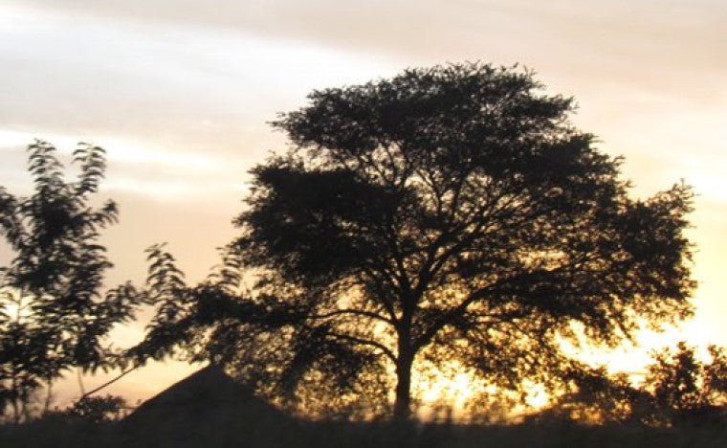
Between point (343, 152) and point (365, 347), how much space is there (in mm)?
5770

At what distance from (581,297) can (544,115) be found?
5.53m

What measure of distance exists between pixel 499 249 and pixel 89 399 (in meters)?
17.1

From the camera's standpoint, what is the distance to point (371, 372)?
115ft

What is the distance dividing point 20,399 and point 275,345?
20040 millimetres

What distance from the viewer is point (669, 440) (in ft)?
40.7

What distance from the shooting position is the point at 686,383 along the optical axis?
38.7 m

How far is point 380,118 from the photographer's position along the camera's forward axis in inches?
1384

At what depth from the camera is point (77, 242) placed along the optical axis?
16.1 metres

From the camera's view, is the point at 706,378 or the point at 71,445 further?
the point at 706,378

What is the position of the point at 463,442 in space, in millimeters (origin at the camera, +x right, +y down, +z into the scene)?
(1026, 2244, 12422)

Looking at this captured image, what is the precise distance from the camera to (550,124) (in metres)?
35.6

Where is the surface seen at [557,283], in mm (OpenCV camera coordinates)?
(5438, 1679, 33969)

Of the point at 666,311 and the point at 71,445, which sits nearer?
the point at 71,445

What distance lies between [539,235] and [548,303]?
2.10 metres

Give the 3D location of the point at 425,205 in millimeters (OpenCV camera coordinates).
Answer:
(1764, -533, 34594)

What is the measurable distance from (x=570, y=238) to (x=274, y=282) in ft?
28.4

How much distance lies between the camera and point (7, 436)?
506 inches

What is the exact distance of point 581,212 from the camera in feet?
114

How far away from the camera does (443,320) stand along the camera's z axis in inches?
1362
